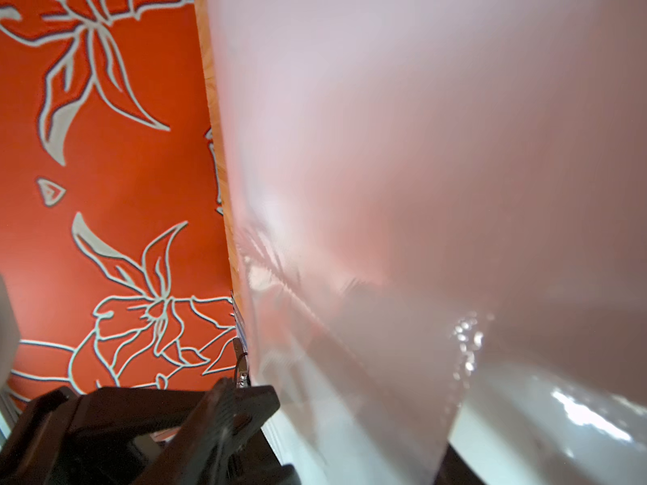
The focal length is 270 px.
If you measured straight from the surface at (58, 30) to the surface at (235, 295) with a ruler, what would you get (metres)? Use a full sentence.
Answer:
The segment joining the surface at (58, 30) and the surface at (235, 295) has a length of 0.472 m.
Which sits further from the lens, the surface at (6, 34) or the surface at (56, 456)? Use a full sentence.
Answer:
Of the surface at (56, 456) and the surface at (6, 34), the camera is farther from the surface at (6, 34).
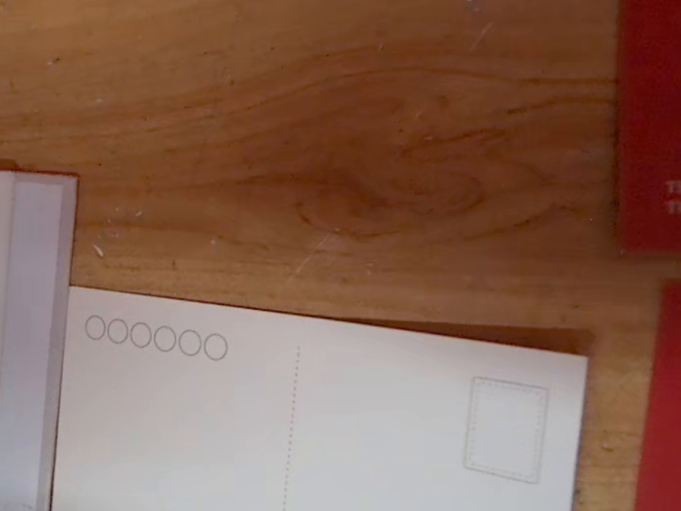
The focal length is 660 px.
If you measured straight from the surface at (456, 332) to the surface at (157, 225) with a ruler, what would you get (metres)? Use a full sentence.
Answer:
The segment joining the surface at (456, 332) and the surface at (157, 225) has a length of 0.087 m.
